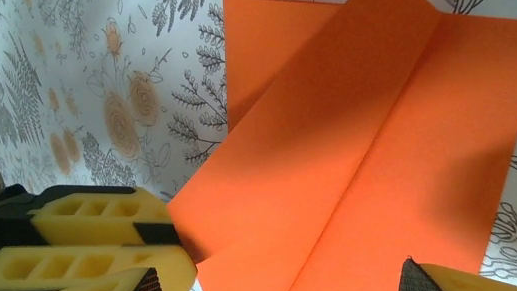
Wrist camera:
lateral correction for the orange paper at 367,160:
right
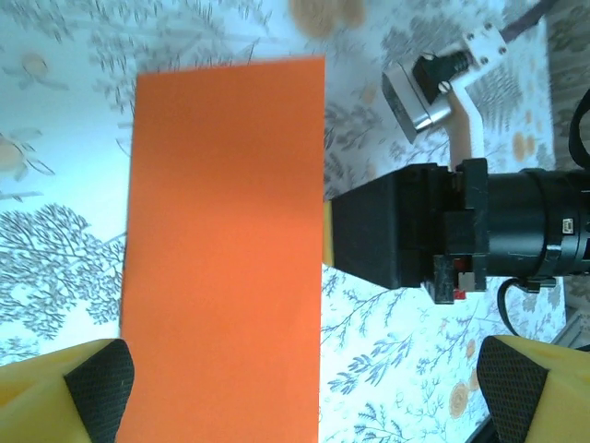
lateral correction for the orange sheet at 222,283:
left
